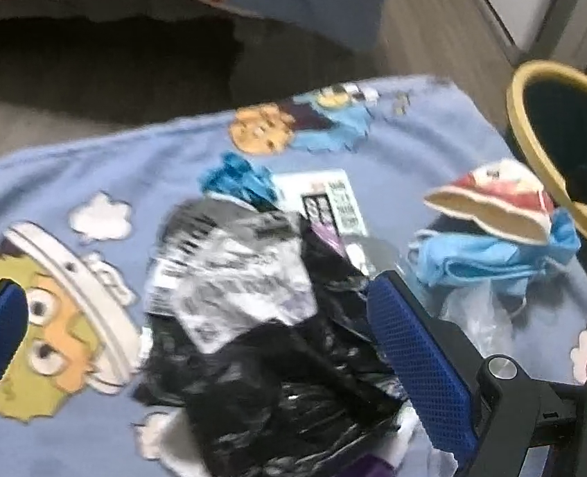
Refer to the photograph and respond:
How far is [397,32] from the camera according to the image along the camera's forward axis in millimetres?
875

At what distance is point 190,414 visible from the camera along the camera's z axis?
0.157 metres

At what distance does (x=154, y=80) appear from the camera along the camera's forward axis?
2.235 feet

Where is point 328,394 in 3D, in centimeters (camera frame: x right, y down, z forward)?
(1.7, 6.6, 17.2)

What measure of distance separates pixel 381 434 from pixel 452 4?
117.9 centimetres

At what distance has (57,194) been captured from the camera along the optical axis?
0.930 ft

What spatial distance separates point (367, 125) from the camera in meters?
0.360

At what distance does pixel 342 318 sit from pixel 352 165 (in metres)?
0.181

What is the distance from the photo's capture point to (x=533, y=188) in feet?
0.931

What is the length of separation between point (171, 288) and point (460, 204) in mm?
205

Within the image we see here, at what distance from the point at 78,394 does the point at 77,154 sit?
18.7 cm

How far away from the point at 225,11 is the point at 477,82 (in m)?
0.582

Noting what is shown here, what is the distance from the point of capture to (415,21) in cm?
92.2

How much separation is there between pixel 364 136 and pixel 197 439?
274 millimetres

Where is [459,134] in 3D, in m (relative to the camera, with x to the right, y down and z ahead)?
(0.158, -0.088, 0.370)

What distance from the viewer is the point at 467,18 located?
980 millimetres

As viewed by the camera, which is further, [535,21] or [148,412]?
[535,21]

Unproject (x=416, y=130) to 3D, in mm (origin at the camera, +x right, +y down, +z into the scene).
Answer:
(112, -90, 362)

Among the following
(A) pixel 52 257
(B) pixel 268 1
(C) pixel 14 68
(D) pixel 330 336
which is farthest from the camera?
(C) pixel 14 68

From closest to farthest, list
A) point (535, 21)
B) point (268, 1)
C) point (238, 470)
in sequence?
1. point (238, 470)
2. point (268, 1)
3. point (535, 21)

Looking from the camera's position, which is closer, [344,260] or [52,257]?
[344,260]

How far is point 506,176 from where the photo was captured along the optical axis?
11.97 inches

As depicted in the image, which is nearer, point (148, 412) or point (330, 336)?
point (330, 336)
